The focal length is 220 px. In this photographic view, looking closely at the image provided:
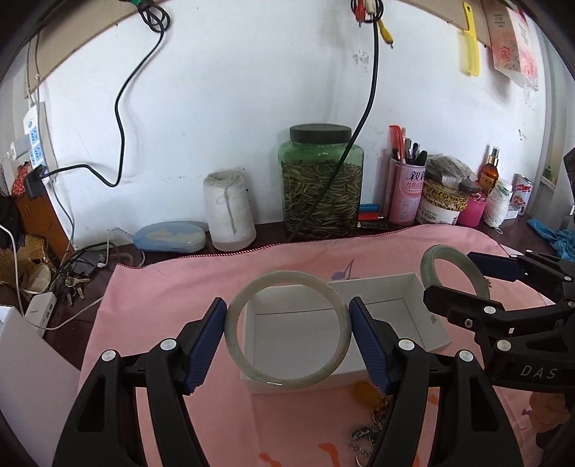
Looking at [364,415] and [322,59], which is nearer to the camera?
[364,415]

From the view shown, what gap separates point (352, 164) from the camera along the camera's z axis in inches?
10.51

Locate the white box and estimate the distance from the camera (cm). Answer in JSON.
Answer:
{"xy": [414, 309], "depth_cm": 21.4}

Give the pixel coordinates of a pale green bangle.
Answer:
[287,332]

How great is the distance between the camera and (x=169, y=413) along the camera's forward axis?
40 millimetres

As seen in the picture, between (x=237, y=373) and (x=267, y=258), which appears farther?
(x=267, y=258)

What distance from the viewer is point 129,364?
0.061 metres

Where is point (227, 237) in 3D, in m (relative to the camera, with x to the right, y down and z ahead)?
(-0.091, -0.010, 0.320)

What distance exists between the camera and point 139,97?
0.227m

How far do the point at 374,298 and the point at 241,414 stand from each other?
0.614 feet

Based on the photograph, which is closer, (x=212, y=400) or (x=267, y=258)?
(x=212, y=400)

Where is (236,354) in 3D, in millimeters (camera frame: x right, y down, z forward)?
(-26, 55, 99)

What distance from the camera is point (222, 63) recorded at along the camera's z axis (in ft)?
0.742

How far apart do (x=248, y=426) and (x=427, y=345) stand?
189 millimetres

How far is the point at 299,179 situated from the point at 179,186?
20.6 centimetres

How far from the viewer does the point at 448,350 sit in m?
0.175

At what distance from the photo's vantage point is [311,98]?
0.278 meters

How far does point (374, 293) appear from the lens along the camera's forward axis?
23.1 centimetres

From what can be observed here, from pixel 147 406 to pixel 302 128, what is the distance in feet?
1.211
